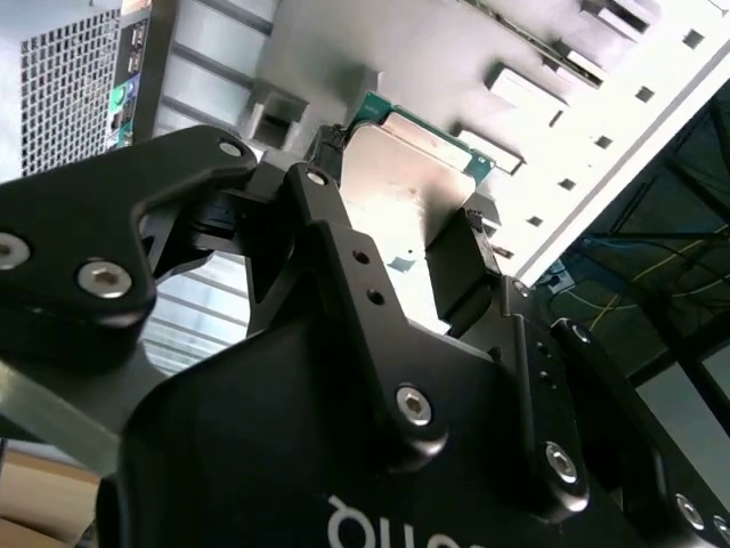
### Can you tell how far point [526, 515] is from the camera? Report lengths in inches.
About 2.8 in from the camera.

### Depth estimate for point [569, 256], please. Report lengths in inches.
I'd estimate 53.8 in.

### For my depth test, please say which of point [226, 177] and point [423, 520] is the farther object.
Farther: point [226, 177]

### Can you estimate how far point [574, 75] is from point [526, 515]? Report lengths in inches.
Estimated: 11.1 in.

